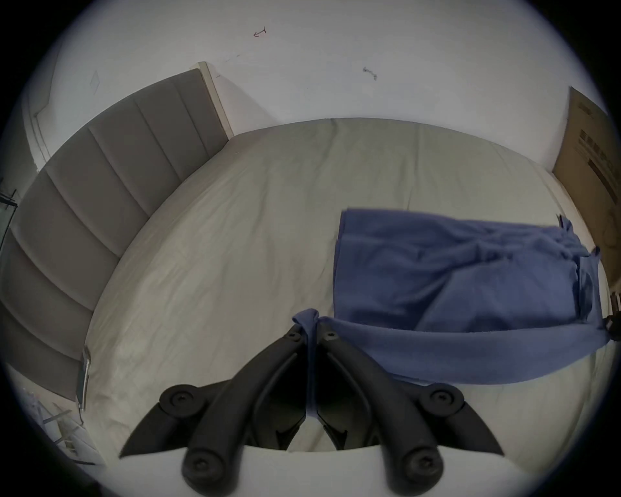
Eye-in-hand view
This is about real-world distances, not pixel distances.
What's the spatial distance between the spot at <429, 113> and the spot at <271, 284>? No need to be exact.

70 centimeters.

Tell me the distance from the viewpoint to the spot at <396, 269>. No need to be exact.

17 centimeters.

Between the spot at <456, 269> and the spot at <396, 269>, what's the distance? No need to be exact.

8 centimeters.

Which one's further back, the spot at <431, 240> or the spot at <460, 329>?

The spot at <431, 240>.

